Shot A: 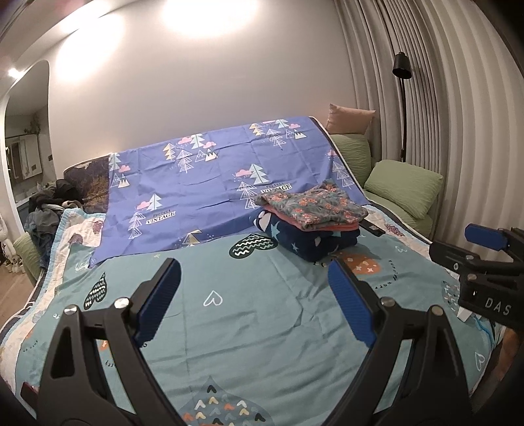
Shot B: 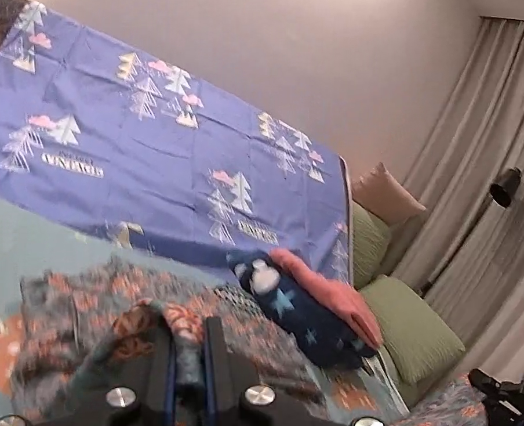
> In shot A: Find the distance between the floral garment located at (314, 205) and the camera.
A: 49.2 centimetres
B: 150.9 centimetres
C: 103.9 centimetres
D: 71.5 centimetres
A
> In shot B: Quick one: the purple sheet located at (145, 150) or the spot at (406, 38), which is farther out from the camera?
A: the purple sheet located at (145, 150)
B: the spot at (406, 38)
B
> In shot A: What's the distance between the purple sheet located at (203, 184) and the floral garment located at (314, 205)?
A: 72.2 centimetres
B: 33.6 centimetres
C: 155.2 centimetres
A
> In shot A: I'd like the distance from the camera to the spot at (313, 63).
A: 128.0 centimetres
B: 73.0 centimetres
A
